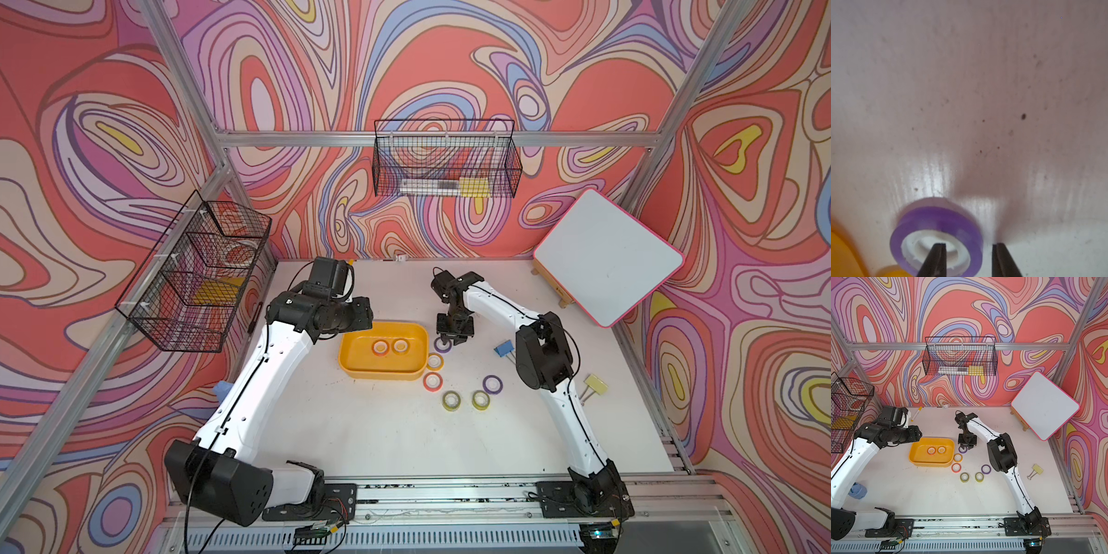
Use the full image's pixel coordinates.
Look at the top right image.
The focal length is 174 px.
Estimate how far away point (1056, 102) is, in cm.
6.6
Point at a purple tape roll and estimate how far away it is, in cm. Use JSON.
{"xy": [937, 223], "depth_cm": 9.0}
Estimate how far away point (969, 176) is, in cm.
8.4
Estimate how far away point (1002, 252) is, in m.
0.084
